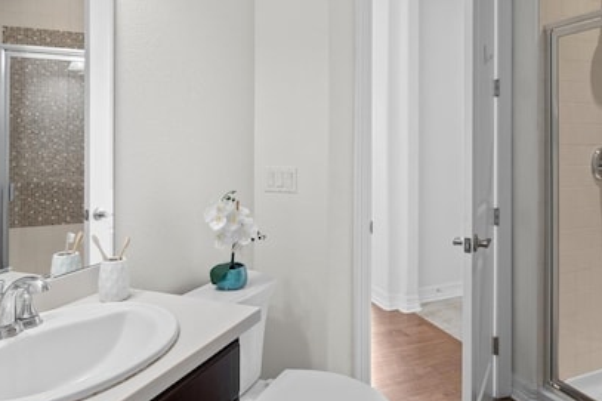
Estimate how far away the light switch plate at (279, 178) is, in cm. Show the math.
Edges: (264, 180), (298, 180)
Physical size ≈ 13.8 cm
Size in pixels = 298 - 264 = 34 px
Focal length ≈ 490 px
Depth = focal length · physical size / size in pixels = 490 · 13.8 / 34 = 198.9 cm
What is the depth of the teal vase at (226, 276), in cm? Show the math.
Edges: (209, 276), (248, 276)
Physical size ≈ 13.5 cm
Size in pixels = 248 - 209 = 39 px
Depth = focal length · physical size / size in pixels = 490 · 13.5 / 39 = 169.6 cm
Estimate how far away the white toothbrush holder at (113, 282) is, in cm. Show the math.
Edges: (113, 257), (113, 301)
Physical size ≈ 12.5 cm
Size in pixels = 301 - 257 = 44 px
Depth = focal length · physical size / size in pixels = 490 · 12.5 / 44 = 139.2 cm
